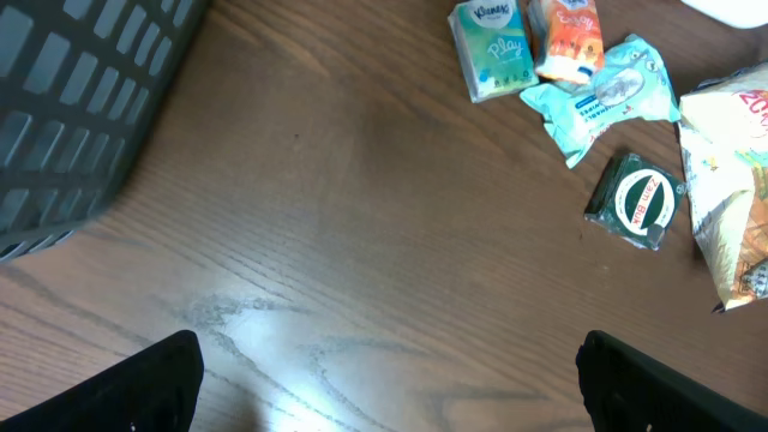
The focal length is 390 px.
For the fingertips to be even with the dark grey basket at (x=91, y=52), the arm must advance 12.8 centimetres.
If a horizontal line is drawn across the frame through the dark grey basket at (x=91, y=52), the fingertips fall below it.
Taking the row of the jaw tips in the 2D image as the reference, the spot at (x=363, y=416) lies below it.
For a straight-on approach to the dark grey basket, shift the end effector 14.0 centimetres left and 6.2 centimetres up.
